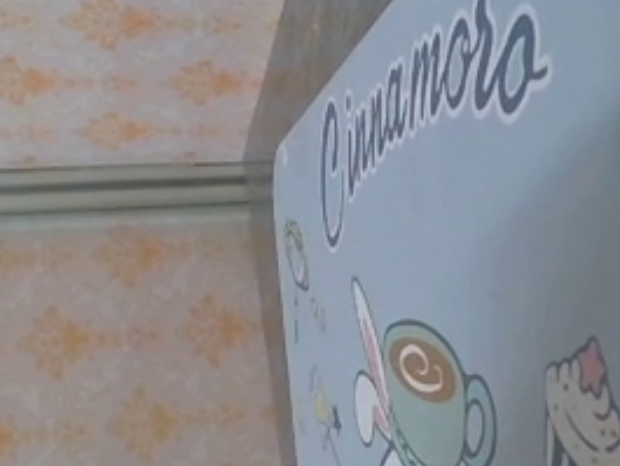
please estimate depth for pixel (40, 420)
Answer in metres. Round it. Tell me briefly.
Estimated at 0.70 meters.
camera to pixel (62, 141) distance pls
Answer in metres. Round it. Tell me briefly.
About 0.71 meters from the camera.
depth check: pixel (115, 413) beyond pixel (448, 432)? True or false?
True.
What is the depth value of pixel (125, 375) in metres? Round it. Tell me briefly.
0.73 meters from the camera.
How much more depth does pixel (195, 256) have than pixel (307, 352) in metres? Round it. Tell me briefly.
My estimate is 0.61 meters.
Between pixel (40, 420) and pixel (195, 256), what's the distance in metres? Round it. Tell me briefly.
Around 0.18 meters.
